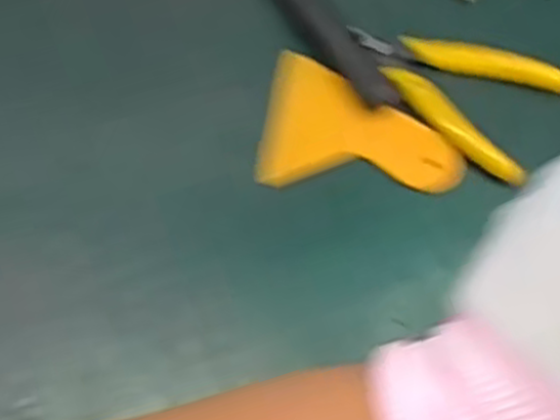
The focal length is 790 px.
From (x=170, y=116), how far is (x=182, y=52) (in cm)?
4.4

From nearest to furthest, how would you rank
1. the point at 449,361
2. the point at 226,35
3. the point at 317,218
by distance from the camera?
1. the point at 449,361
2. the point at 317,218
3. the point at 226,35

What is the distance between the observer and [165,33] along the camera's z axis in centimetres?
47.5

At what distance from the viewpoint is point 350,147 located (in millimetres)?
435

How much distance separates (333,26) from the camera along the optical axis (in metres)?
0.46

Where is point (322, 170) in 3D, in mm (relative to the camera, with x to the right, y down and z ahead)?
(23, -22, 432)

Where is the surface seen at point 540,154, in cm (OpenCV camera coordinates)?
(15.3, -3.3, 46.9)

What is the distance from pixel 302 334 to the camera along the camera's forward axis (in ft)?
1.30

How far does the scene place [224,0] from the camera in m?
0.48

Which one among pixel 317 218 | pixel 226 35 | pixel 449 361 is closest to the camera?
pixel 449 361

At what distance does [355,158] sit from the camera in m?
0.43

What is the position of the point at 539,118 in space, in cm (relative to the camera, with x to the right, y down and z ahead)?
(15.2, -5.4, 46.7)

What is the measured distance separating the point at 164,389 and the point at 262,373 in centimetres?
4.9

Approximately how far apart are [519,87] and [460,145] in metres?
0.06

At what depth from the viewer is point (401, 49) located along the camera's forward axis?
0.46 metres

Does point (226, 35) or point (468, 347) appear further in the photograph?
point (226, 35)

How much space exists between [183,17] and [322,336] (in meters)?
0.21

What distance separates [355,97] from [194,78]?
9.5cm

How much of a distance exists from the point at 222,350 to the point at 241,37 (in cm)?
18.7

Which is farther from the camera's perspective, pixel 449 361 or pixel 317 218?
pixel 317 218

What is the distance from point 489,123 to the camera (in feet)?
1.53

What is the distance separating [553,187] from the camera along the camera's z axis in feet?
0.70

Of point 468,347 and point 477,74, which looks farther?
point 477,74
